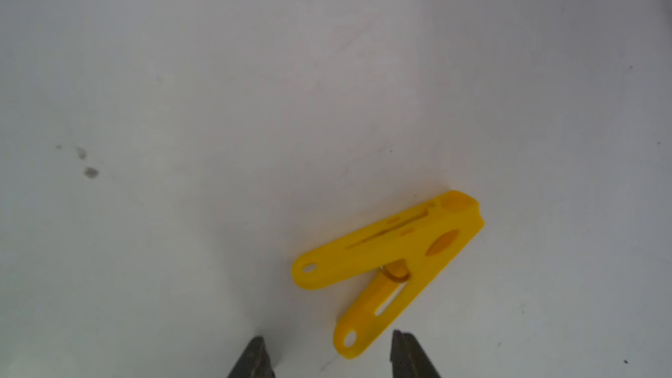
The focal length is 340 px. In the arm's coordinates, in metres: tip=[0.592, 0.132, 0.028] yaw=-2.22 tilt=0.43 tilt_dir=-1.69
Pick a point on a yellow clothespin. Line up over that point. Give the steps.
Yellow clothespin: pixel (412, 243)
Where the gripper would land: (306, 319)
Offset right in the image ≈ 0.031 m
Offset up in the image ≈ 0.024 m
Image right, in the arm's axes = (cos(yaw), sin(yaw)) = (cos(-2.22), sin(-2.22)) = (-0.605, -0.797)
Image up, in the arm's axes = (-sin(yaw), cos(yaw)) = (0.797, -0.605)
Move = offset right * image right + offset up * image up = 0.031 * (-0.605, -0.797) + 0.024 * (0.797, -0.605) = (0.000, -0.039) m
Target = tip + move = (0.592, 0.132) + (0.000, -0.039) = (0.592, 0.093) m
Distance to move = sqrt(0.000^2 + (-0.039)^2) = 0.039 m
Already lined up (within 0.02 m)? 0.039 >= 0.02, so no
